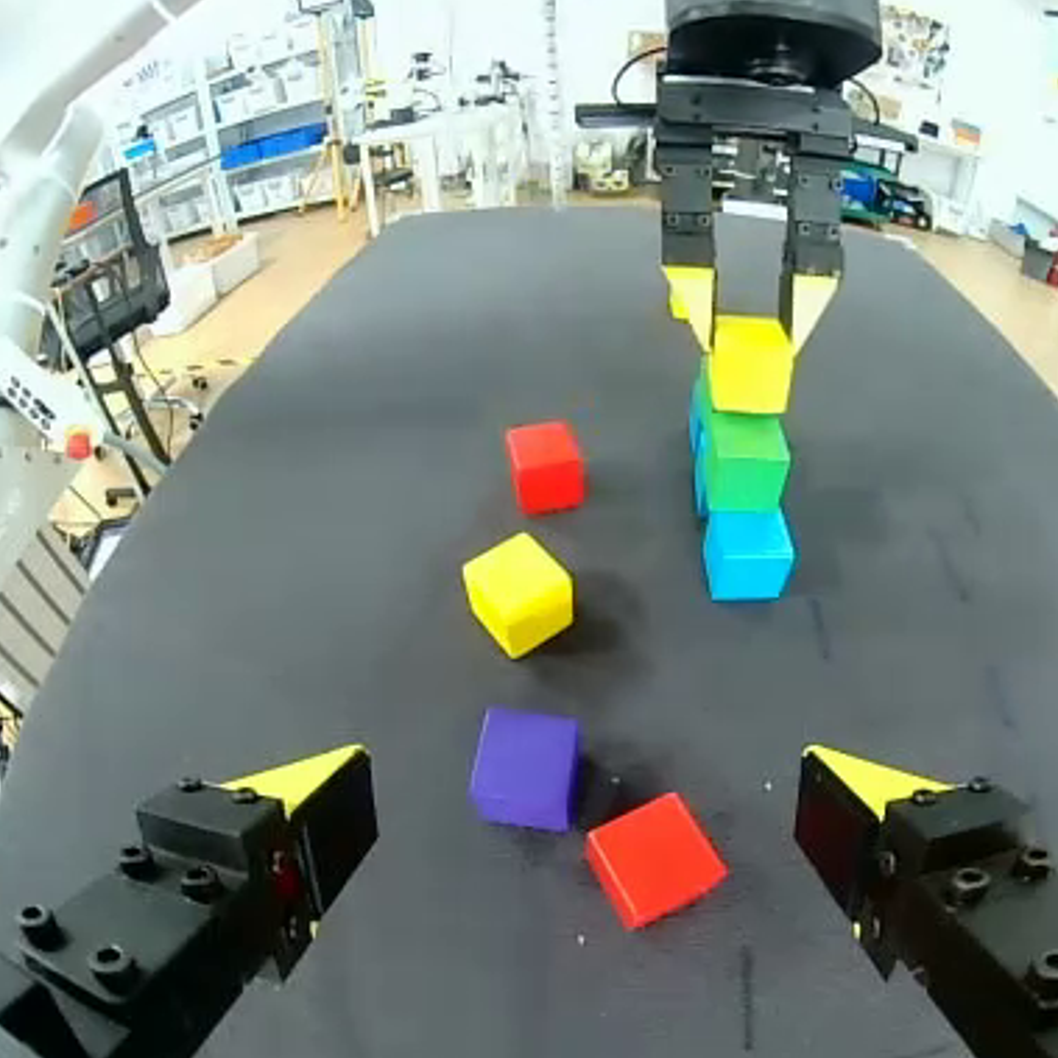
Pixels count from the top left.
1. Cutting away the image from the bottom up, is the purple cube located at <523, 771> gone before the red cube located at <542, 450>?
Yes.
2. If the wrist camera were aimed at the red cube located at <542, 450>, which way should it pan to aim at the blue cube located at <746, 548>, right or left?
Right.
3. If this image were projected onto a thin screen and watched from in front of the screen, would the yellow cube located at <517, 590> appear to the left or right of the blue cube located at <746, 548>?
Left.
